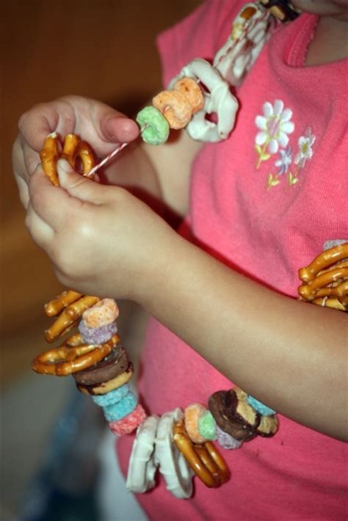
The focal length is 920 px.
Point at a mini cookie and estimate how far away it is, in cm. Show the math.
Pixel: (108, 384)
Opposite edges: (83, 392), (133, 372)
Size in pixels = √((133 - 83)² + (392 - 372)²) = 54 px
True size ≈ 2.1 cm
Distance = focal length × true size / size in pixels = 920 × 2.1 / 54 = 35.8 cm
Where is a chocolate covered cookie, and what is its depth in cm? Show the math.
Pixel: (104, 368)
Opposite edges: (77, 383), (127, 354)
Size in pixels = √((127 - 77)² + (383 - 354)²) = 58 px
True size ≈ 2.3 cm
Distance = focal length × true size / size in pixels = 920 × 2.3 / 58 = 36.5 cm
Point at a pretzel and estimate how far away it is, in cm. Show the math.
Pixel: (72, 356)
Opposite edges: (31, 367), (118, 340)
Size in pixels = √((118 - 31)² + (367 - 340)²) = 91 px
True size ≈ 3.5 cm
Distance = focal length × true size / size in pixels = 920 × 3.5 / 91 = 35.4 cm
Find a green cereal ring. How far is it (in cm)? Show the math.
Pixel: (153, 125)
Opposite edges: (145, 107), (161, 144)
Size in pixels = √((161 - 145)² + (144 - 107)²) = 40 px
True size ≈ 1.5 cm
Distance = focal length × true size / size in pixels = 920 × 1.5 / 40 = 34.5 cm
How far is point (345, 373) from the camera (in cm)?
32.2
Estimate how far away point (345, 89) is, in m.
0.358
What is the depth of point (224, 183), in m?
0.413
